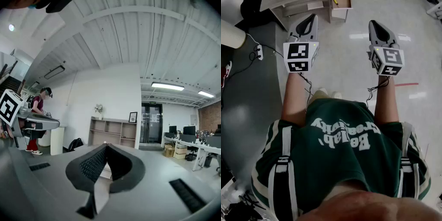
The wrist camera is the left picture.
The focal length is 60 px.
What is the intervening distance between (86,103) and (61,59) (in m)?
1.77

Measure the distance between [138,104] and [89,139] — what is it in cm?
124.2

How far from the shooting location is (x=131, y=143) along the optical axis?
1140 millimetres

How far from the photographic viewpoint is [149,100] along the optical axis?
332.2 cm

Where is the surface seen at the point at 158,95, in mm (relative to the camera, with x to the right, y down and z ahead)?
(2347, -746, 2781)

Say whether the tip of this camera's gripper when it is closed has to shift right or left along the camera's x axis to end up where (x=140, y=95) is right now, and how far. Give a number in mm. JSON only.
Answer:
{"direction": "right", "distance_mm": 650}

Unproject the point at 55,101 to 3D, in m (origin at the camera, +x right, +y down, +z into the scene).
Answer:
(-2.047, -0.341, 2.003)

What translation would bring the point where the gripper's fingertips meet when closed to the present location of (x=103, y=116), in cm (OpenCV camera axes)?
(-13.1, 7.3, 130.0)

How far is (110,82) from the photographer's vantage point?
5.130 feet

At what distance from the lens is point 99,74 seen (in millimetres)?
1722

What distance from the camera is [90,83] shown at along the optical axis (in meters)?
1.72

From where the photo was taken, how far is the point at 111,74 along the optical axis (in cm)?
161.9

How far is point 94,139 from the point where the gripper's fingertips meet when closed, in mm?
1404

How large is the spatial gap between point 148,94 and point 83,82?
2866 mm

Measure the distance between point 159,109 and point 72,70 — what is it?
16.709ft

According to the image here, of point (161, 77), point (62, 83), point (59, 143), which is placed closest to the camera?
point (59, 143)

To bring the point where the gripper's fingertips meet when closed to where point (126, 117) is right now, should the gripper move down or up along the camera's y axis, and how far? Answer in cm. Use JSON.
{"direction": "down", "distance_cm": 8.7}

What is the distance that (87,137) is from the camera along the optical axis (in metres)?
1.38

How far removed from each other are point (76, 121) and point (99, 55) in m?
1.90

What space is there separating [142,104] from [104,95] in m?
3.34

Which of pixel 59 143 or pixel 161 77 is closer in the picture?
pixel 59 143

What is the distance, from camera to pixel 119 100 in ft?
4.61

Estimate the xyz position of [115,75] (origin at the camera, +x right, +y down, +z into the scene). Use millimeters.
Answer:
(146, -910, 1581)

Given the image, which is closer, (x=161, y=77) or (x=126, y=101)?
(x=126, y=101)

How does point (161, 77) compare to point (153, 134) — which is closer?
point (161, 77)

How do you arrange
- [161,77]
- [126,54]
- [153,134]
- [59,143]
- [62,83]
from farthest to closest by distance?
[153,134] → [62,83] → [161,77] → [126,54] → [59,143]

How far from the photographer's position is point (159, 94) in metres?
2.66
